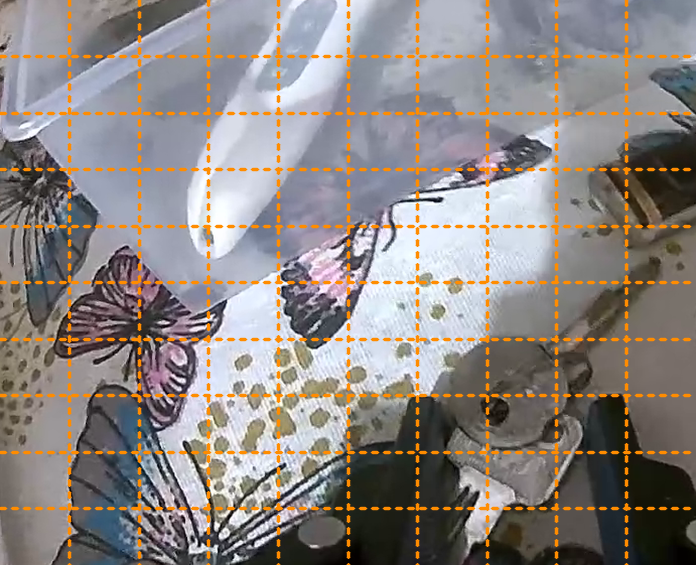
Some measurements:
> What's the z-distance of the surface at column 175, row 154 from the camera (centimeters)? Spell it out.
twelve centimetres
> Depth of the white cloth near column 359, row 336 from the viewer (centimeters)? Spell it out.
fourteen centimetres
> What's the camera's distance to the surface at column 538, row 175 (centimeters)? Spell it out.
fifteen centimetres
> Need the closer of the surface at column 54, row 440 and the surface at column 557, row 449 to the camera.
the surface at column 557, row 449
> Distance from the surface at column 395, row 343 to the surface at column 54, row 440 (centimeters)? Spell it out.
nine centimetres
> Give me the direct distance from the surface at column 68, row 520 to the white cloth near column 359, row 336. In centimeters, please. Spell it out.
nine centimetres
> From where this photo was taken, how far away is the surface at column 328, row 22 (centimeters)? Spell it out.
eleven centimetres
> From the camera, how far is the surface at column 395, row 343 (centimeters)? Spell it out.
fourteen centimetres
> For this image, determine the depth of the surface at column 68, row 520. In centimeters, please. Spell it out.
thirteen centimetres
